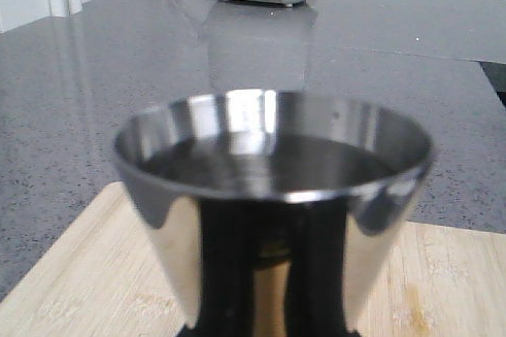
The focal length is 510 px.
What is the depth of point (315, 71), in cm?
62.7
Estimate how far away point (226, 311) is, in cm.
7.0
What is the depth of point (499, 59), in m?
0.715
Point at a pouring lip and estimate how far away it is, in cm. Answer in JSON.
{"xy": [415, 172], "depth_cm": 6.5}
